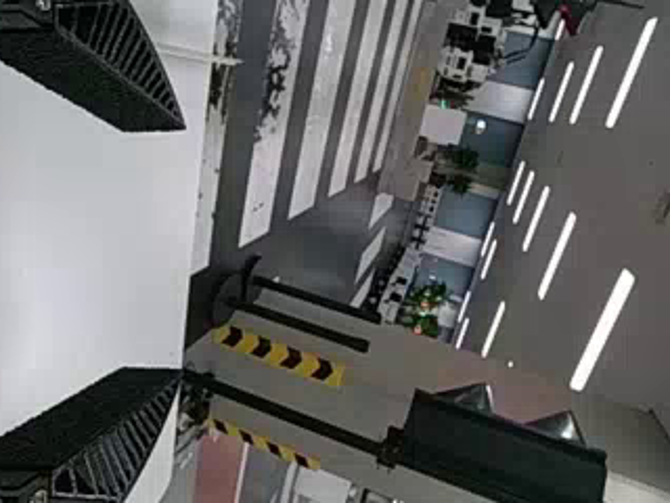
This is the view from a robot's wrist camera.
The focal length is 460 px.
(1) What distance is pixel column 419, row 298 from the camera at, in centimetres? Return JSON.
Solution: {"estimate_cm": 1118}
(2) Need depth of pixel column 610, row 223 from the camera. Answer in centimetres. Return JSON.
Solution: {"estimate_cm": 458}
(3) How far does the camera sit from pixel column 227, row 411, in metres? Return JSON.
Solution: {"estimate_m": 2.82}
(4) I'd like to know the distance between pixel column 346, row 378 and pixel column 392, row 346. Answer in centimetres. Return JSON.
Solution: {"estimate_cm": 51}
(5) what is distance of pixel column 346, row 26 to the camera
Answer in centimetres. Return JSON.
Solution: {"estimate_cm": 327}
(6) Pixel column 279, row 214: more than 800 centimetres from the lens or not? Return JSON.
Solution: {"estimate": false}
